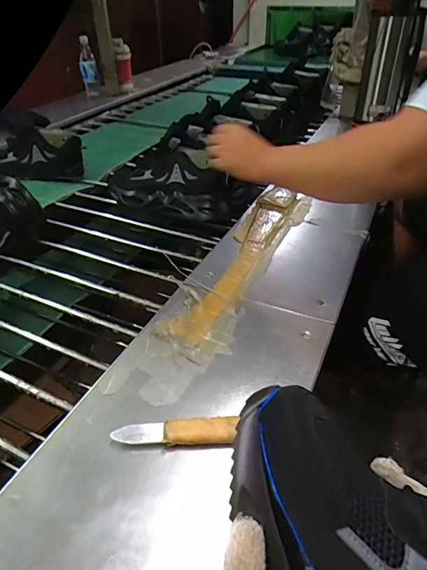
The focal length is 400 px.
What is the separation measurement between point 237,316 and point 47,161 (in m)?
0.73

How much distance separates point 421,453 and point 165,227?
0.93 meters

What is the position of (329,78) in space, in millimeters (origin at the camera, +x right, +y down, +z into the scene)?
(379, -675, 1325)

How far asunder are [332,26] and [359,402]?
2.03m

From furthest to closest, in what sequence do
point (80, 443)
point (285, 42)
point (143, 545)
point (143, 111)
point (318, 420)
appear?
point (285, 42)
point (143, 111)
point (80, 443)
point (143, 545)
point (318, 420)

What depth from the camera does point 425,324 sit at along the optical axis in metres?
0.67

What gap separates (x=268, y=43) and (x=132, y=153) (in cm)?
181.5

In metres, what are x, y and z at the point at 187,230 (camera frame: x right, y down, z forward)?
(-0.053, -0.111, 0.824)

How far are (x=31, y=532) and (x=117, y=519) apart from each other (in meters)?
0.08

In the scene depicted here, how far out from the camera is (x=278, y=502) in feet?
0.81

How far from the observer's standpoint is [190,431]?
1.347 feet

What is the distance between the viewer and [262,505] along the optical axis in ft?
0.81

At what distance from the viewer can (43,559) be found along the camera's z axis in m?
0.34

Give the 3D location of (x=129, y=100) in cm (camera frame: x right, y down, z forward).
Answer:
(-34.6, -76.2, 167.1)

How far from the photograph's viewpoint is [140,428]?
0.42 m

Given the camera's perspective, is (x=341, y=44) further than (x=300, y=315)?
Yes

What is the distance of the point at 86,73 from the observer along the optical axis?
1606 millimetres

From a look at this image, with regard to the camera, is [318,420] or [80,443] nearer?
[318,420]

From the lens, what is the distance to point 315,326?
21.79 inches

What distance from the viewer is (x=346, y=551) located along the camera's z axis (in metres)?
0.23

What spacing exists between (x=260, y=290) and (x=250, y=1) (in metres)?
2.39

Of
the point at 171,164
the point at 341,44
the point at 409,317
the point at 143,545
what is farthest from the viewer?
the point at 341,44

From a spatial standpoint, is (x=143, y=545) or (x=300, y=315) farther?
(x=300, y=315)
